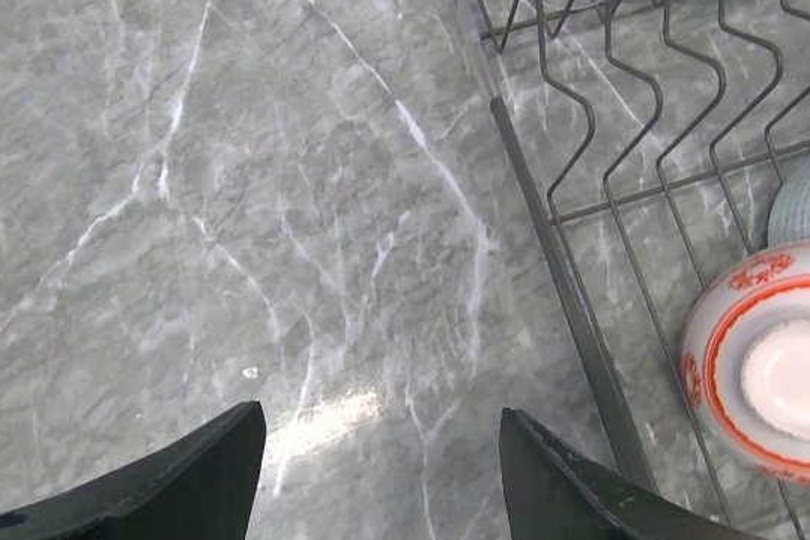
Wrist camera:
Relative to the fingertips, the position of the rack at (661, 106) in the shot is higher.
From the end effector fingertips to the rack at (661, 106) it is 27.4 cm.
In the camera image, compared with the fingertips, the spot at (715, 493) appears lower.
